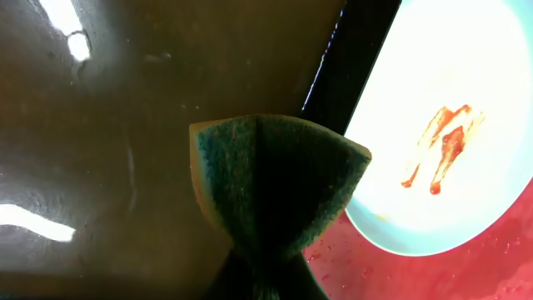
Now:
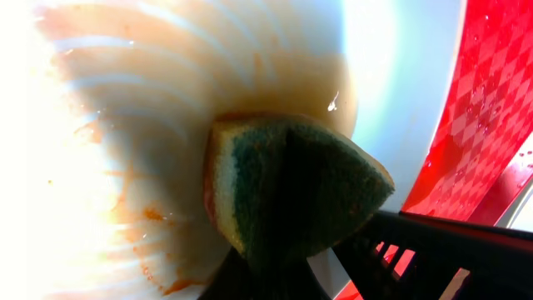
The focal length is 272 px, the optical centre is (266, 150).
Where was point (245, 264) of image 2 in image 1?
on the gripper
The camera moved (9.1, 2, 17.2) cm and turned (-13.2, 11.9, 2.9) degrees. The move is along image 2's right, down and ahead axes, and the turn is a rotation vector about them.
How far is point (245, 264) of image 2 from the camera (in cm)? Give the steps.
In image 1: it moves with the camera, so can't triangulate
Depth: about 6.9 cm
